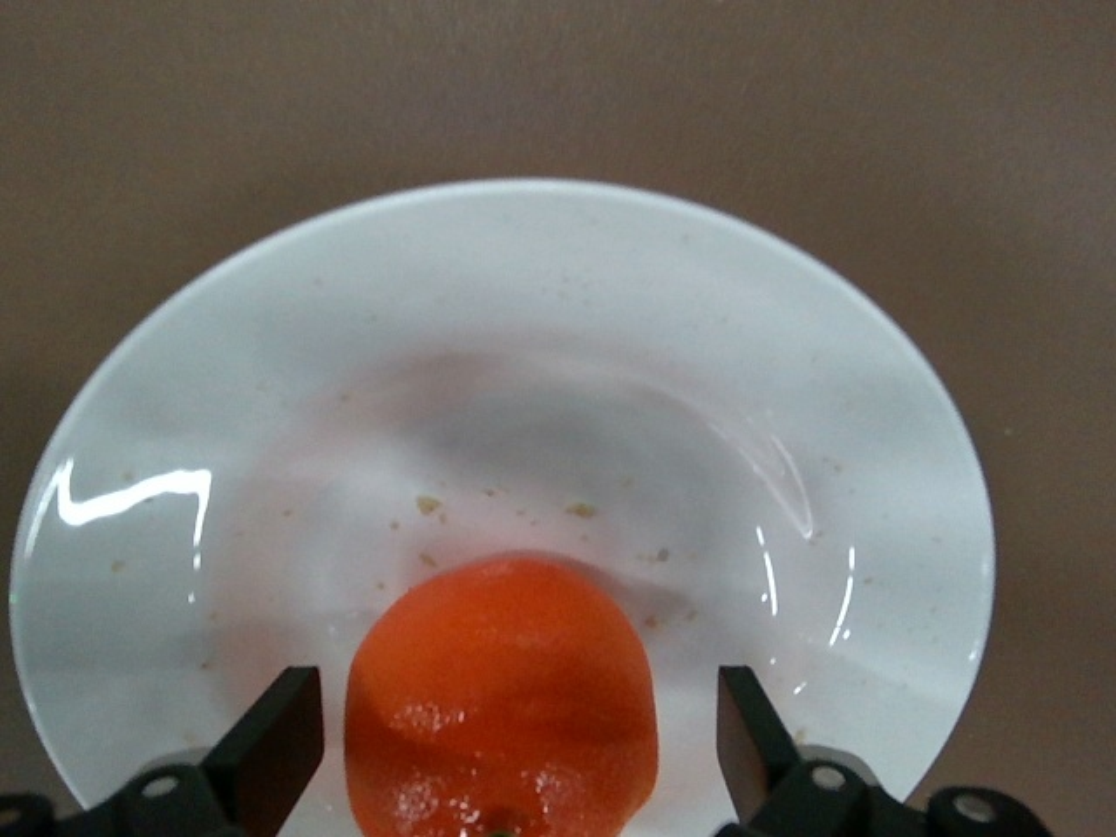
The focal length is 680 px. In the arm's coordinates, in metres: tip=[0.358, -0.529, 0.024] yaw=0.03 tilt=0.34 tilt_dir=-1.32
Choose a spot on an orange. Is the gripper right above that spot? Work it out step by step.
Orange: at (501, 694)
Going straight down, the gripper lands at: (521, 681)
Gap right in the image ≈ -0.003 m
Gap up in the image ≈ 0.023 m
Image right, in the arm's axes = (cos(yaw), sin(yaw)) = (cos(0.03), sin(0.03)) = (1.000, 0.030)
Image up, in the arm's axes = (-sin(yaw), cos(yaw)) = (-0.030, 1.000)
Move = gap right · image right + gap up · image up = -0.003 · (1.000, 0.030) + 0.023 · (-0.030, 1.000) = (-0.004, 0.023) m
New position = tip + move = (0.358, -0.529) + (-0.004, 0.023) = (0.354, -0.506) m
Distance to move = √((-0.004)² + 0.023²) = 0.023 m
Lined up (within 0.02 m)? 0.023 ≥ 0.02, so no
